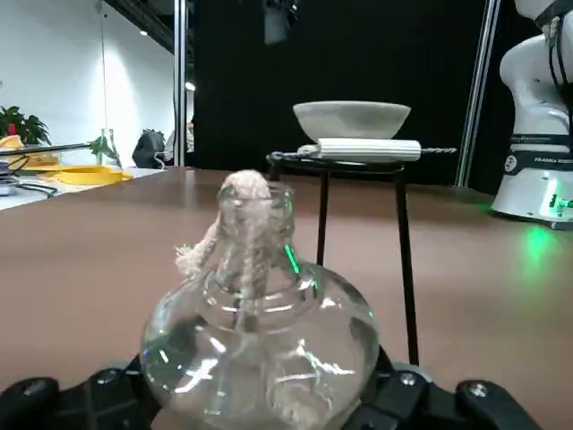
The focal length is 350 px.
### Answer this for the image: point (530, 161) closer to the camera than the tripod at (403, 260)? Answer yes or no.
no

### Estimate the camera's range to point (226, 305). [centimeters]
Somewhere near 12 cm.

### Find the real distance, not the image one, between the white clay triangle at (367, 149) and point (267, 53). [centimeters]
Approximately 127 cm.

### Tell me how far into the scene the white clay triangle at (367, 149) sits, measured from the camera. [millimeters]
The camera is 181 mm from the white clay triangle at (367, 149).

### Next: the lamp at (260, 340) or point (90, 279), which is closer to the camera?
The lamp at (260, 340) sits closer.

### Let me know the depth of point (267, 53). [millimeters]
It's 1296 mm away.

